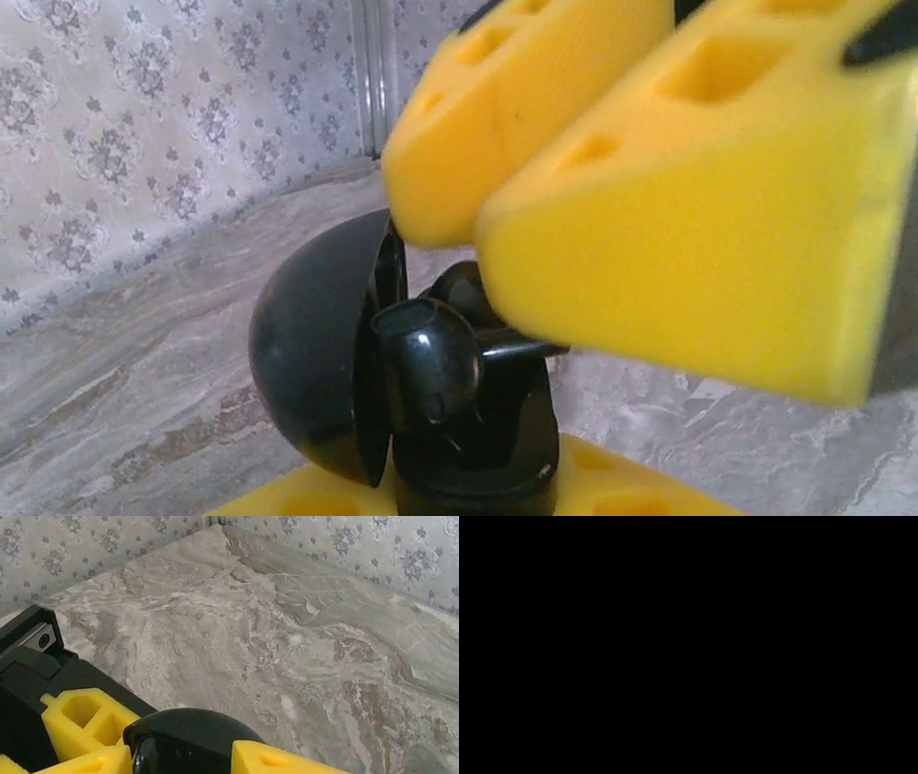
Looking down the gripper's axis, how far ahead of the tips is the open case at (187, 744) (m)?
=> 0.006 m
